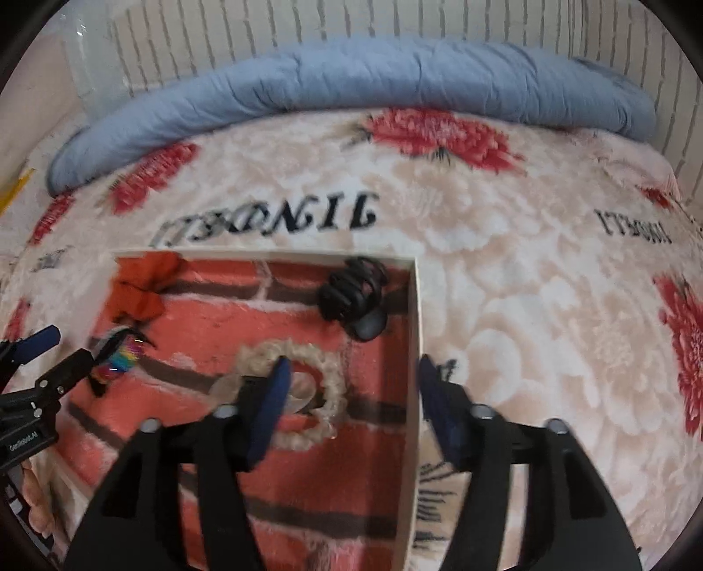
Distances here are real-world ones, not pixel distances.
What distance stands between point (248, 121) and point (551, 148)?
0.64 meters

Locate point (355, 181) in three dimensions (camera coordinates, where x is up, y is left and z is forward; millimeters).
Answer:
(121, -4, 292)

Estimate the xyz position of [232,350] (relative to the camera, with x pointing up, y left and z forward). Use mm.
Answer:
(-46, 89, 183)

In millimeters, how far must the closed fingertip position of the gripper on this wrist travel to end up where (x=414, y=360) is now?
43

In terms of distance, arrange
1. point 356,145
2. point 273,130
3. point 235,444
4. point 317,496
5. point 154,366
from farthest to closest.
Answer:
point 273,130, point 356,145, point 154,366, point 317,496, point 235,444

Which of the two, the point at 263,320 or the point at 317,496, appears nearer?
the point at 317,496

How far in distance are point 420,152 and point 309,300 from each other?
0.860ft

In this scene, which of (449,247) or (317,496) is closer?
(317,496)

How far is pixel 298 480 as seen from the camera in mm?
131

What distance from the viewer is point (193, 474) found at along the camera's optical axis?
0.13 metres

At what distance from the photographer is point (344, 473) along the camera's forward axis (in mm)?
134

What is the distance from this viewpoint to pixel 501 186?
0.915ft

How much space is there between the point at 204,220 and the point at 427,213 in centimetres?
25.0

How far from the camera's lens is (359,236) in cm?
24.5

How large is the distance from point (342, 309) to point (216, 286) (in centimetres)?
12.6

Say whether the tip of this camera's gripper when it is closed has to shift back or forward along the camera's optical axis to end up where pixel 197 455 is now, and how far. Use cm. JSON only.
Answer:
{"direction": "back", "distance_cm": 7.5}

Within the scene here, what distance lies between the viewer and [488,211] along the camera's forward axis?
0.801 feet

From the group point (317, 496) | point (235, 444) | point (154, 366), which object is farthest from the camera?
point (154, 366)

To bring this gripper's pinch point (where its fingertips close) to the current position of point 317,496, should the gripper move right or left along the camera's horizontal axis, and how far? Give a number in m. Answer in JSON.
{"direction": "left", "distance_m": 0.022}

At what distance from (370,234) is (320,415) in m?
0.17

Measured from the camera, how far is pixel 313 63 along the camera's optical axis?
415 millimetres

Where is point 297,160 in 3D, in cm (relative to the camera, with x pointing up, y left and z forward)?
(17.7, 7.5, 33.9)

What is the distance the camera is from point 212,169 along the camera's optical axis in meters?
0.36

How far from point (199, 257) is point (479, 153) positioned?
388mm

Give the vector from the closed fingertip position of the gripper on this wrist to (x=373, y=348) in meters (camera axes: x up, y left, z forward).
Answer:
(-0.005, -0.013, 0.053)

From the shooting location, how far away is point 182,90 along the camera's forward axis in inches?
16.70

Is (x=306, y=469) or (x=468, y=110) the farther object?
(x=468, y=110)
